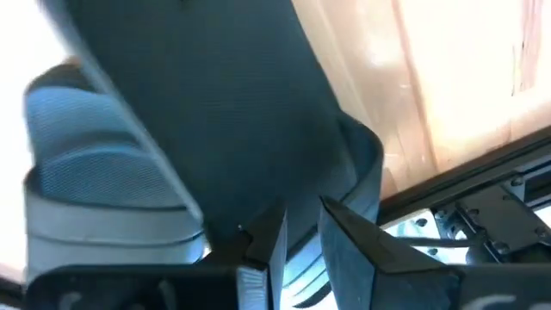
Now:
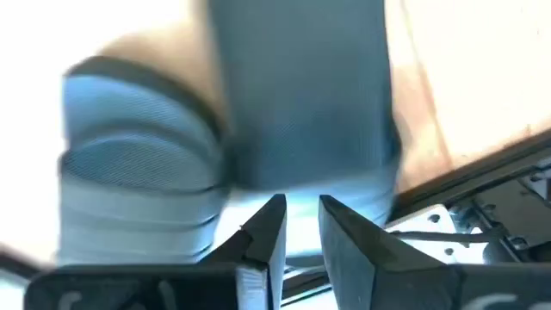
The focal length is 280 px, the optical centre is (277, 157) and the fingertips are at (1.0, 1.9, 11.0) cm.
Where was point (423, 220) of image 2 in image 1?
[410, 224]
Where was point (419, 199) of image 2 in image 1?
[406, 203]
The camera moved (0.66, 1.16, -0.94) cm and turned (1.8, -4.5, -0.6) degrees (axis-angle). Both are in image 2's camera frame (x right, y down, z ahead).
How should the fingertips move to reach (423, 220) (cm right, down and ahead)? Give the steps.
Same point in image 1: (410, 224)
Lens distortion: small
Corrected for the turn = (410, 224) rotated by (-1.8, 4.5, 0.6) degrees = (439, 238)
Shift in y = 238 - 220 = 18 px
Pixels from centre = 238 - 157 = 81 px
Depth = (focal length * move down - pixels from centre * move ahead) / shift = (280 * 1.16 - 81 * (-0.94)) / 18 = (324.8 - (-76.14)) / 18 = 400.94 / 18 = 22.3 cm
Right of the camera = (x - centre x) * depth / focal length = (423 - 277) * 22.3 / 280 = 11.6 cm
Down from the camera = (y - centre y) * depth / focal length = (220 - 157) * 22.3 / 280 = 5.0 cm
From the fingertips = (right, down, depth) - fingertips = (11.6, 5.0, 22.3) - (1.0, 1.9, 11.0) = (10.6, 3.1, 11.3) cm
Is that point where the fingertips would close? no
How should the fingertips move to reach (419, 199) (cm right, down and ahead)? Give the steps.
Same point in image 1: (406, 203)
Lens distortion: small
Corrected for the turn = (406, 203) rotated by (-1.8, 4.5, 0.6) degrees = (434, 216)
Shift in y = 216 - 199 = 17 px
Pixels from centre = 216 - 157 = 59 px
Depth = (focal length * move down - pixels from centre * move ahead) / shift = (280 * 1.16 - 59 * (-0.94)) / 17 = (324.8 - (-55.46)) / 17 = 380.26 / 17 = 22.4 cm
Right of the camera = (x - centre x) * depth / focal length = (419 - 277) * 22.4 / 280 = 11.4 cm
Down from the camera = (y - centre y) * depth / focal length = (199 - 157) * 22.4 / 280 = 3.4 cm
From the fingertips = (right, down, depth) - fingertips = (11.4, 3.4, 22.4) - (1.0, 1.9, 11.0) = (10.4, 1.5, 11.4) cm
Is that point where the fingertips would close? no
